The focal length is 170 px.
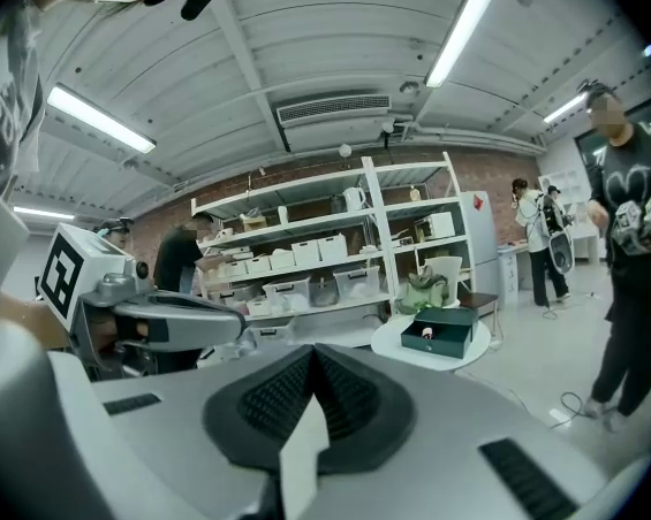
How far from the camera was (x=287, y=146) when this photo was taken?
2.171 m

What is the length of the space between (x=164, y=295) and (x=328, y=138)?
2476 mm

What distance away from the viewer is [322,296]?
1623 mm

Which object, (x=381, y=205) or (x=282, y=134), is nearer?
(x=381, y=205)

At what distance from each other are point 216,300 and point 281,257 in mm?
867

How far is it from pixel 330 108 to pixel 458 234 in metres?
2.007

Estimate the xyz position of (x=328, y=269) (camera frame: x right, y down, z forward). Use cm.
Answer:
(4.5, 12.6, 221.3)

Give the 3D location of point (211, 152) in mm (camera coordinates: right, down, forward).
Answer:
(-1693, -1629, 2027)

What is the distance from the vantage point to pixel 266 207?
84.73 inches

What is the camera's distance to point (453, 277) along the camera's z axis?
3.912 feet

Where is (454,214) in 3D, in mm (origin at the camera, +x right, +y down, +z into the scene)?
(1524, -526, 1761)

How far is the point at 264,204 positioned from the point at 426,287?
1.978m

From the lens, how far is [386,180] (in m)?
1.979

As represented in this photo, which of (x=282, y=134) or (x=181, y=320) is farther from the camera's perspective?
(x=282, y=134)

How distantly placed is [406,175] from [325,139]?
112.7 centimetres

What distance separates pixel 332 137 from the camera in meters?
1.977

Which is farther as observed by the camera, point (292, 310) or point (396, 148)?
point (396, 148)

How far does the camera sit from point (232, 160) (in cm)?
238.9

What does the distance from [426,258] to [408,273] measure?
32.5cm

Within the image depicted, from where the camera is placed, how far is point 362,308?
2244mm

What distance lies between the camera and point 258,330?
1.588 m

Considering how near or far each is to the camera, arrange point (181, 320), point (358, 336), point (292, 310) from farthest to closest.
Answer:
point (358, 336) → point (292, 310) → point (181, 320)

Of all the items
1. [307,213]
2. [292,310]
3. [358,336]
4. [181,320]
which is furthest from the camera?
[307,213]
